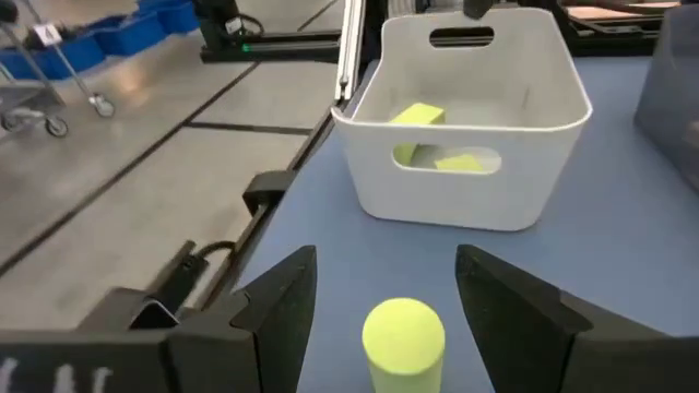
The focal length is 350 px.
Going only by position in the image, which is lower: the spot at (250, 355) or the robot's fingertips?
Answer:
In the image, the spot at (250, 355) appears lower than the robot's fingertips.
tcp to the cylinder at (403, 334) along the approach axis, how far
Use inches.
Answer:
Still 0.2 inches.
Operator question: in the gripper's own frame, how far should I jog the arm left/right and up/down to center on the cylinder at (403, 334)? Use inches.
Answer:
You'd move 0.3 inches right and 1.4 inches down.
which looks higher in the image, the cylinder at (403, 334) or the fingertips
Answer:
The fingertips are higher in the image.
